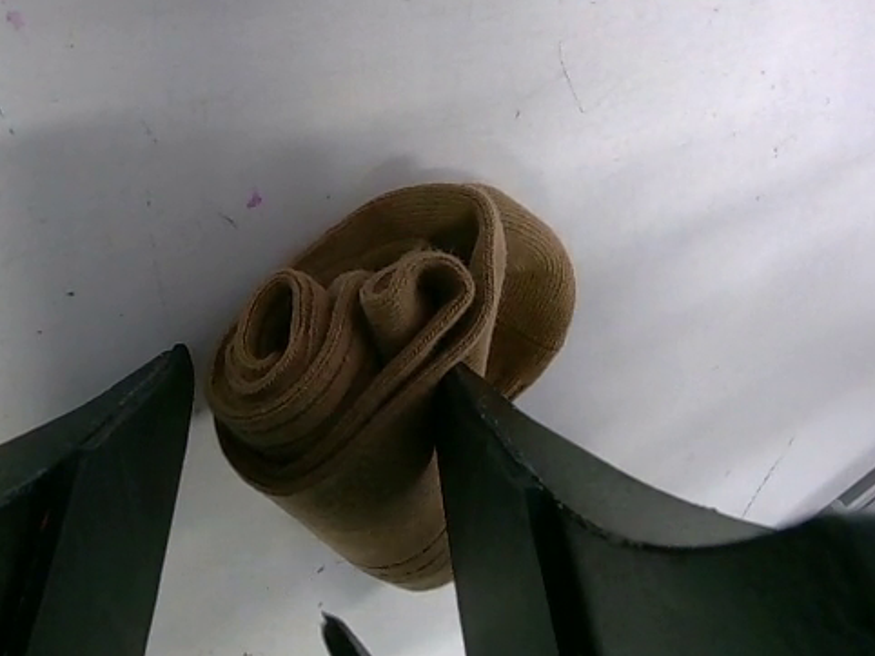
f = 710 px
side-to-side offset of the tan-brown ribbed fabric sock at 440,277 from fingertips Best guess: 2.6 cm right.
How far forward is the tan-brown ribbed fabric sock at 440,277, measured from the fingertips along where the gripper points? 0.8 cm forward.
